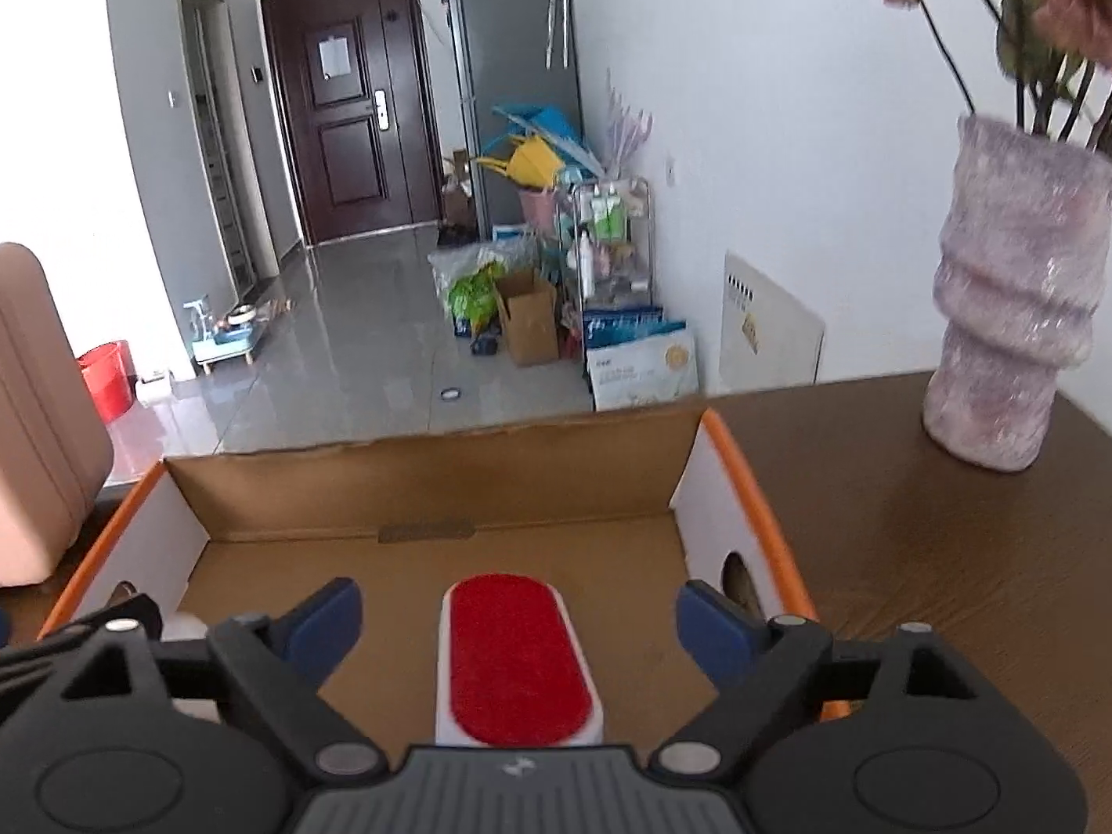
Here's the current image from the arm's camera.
The real width of the cardboard box seen at column 529, row 317 is roughly 19 cm.
Comparing the flower vase and the cardboard box seen at column 529, row 317, the smaller distance from the camera belongs to the flower vase.
